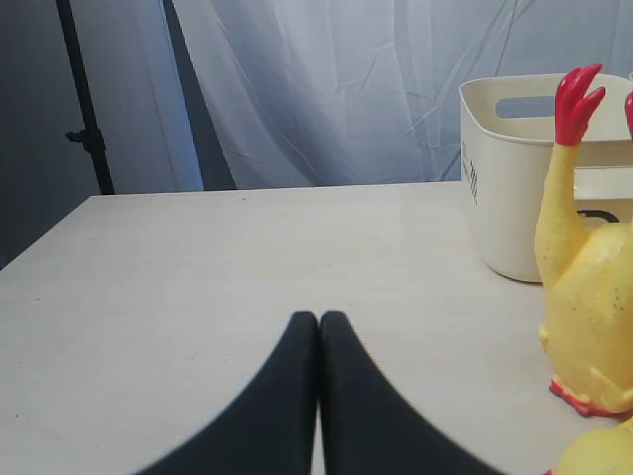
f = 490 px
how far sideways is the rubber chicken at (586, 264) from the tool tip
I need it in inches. right by 6.2 in
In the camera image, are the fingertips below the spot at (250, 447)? no
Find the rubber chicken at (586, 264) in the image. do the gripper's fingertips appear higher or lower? lower
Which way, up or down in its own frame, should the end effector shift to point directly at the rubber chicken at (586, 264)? down
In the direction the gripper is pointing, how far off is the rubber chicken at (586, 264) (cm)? 16.0 cm
